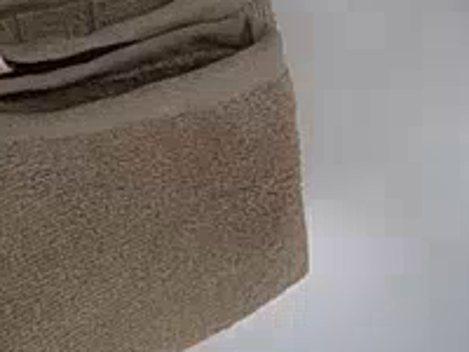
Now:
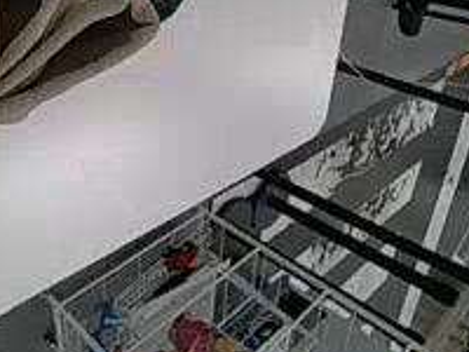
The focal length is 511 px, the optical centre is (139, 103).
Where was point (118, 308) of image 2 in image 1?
out of view
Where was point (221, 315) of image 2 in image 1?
out of view
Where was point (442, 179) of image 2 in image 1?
out of view
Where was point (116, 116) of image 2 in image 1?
[373, 267]
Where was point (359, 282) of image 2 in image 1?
out of view
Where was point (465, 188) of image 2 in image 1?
out of view
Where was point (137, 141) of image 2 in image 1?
[401, 310]
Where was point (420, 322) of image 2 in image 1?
out of view
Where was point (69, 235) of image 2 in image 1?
out of view
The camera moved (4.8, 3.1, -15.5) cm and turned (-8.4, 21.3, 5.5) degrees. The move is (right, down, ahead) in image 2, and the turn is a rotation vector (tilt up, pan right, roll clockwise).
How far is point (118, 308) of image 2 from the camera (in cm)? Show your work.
Match in image 1: out of view, so can't triangulate
Depth by eye ≈ 174.8 cm
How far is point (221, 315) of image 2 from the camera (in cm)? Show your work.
Match in image 1: out of view, so can't triangulate
Depth by eye ≈ 230.2 cm
